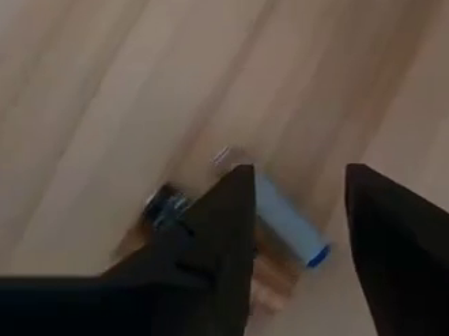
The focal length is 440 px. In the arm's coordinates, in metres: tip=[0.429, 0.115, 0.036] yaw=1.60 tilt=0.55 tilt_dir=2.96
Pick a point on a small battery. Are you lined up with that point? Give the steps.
Small battery: at (285, 226)
Going straight down, the gripper lands at: (279, 185)
Offset right in the image ≈ 0.002 m
Offset up in the image ≈ -0.012 m
Image right, in the arm's axes = (cos(yaw), sin(yaw)) = (cos(1.60), sin(1.60)) = (-0.029, 1.000)
Image up, in the arm's axes = (-sin(yaw), cos(yaw)) = (-1.000, -0.029)
Move = offset right · image right + offset up · image up = 0.002 · (-0.029, 1.000) + (-0.012) · (-1.000, -0.029) = (0.012, 0.002) m
New position = tip + move = (0.429, 0.115) + (0.012, 0.002) = (0.441, 0.117) m
Distance to move = √(0.012² + 0.002²) = 0.012 m
Lined up (within 0.02 m)? 0.012 < 0.02, so yes
